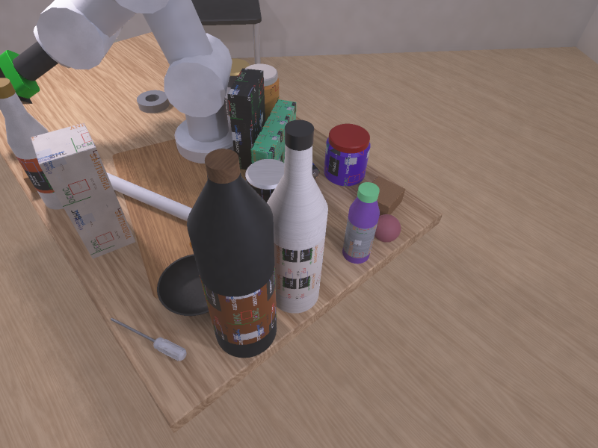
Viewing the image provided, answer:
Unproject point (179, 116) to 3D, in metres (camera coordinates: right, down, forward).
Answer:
(-0.277, -0.249, 0.953)

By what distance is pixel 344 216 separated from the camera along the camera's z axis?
74.9 cm

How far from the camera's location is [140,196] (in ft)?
2.436

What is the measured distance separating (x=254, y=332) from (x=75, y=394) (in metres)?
1.136

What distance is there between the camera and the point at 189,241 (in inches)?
27.59

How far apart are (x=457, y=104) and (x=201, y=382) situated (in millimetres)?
2533

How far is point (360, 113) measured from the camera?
2.494 meters

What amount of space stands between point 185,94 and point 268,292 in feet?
1.429

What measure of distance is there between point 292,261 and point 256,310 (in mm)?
77

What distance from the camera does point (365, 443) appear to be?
1259 millimetres

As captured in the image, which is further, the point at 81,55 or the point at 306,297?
the point at 81,55

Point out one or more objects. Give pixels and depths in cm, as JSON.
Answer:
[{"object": "box", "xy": [247, 113], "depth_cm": 73.1}, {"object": "jar", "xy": [347, 154], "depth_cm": 74.5}, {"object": "bottle", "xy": [298, 223], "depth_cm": 47.1}, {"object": "ball", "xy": [387, 228], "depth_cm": 67.6}]

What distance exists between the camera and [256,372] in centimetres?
139.8

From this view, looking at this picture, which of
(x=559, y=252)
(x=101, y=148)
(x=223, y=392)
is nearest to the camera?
(x=223, y=392)

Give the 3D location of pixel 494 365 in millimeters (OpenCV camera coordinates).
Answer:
(684, 496, 1436)

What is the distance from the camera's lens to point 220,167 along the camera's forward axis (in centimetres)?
35.6

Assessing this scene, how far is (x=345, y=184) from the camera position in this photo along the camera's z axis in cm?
79.3

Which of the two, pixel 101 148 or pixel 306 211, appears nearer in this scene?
pixel 306 211
